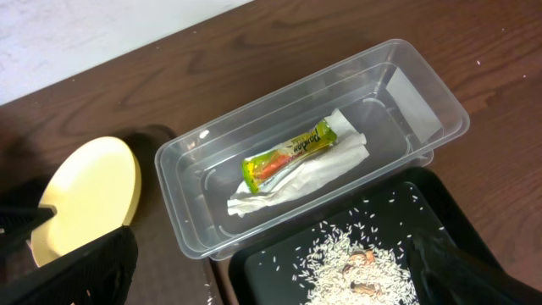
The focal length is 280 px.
**Question:** Which is the more faraway one, the point at (443, 72) or the point at (460, 203)?
**Answer:** point at (443, 72)

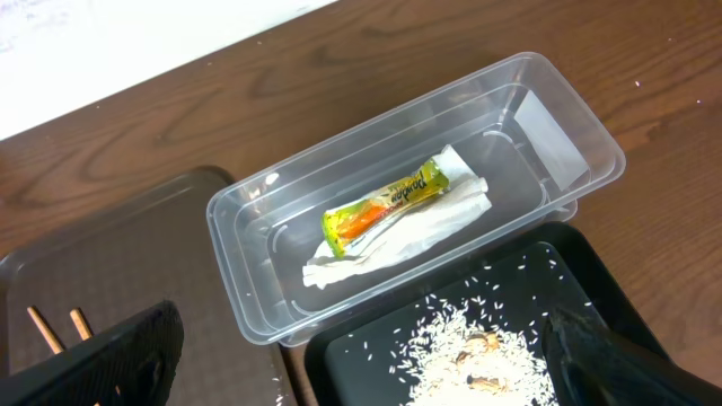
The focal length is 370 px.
**Question:** Which is the more faraway one, the point at (334, 234) or the point at (167, 68)?
**Answer:** point at (167, 68)

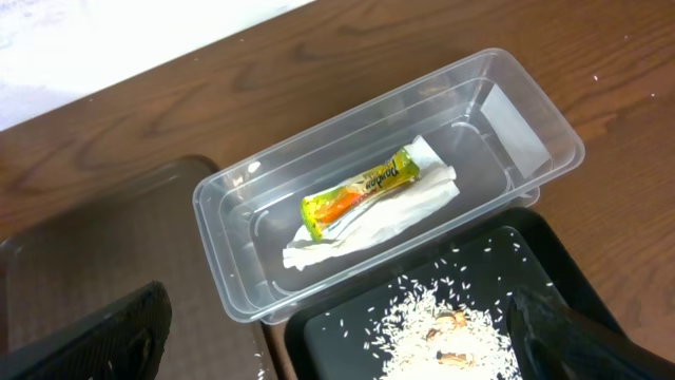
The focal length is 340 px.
**Question:** Which is the more faraway one, the point at (364, 334) or the point at (155, 169)?
**Answer:** point at (155, 169)

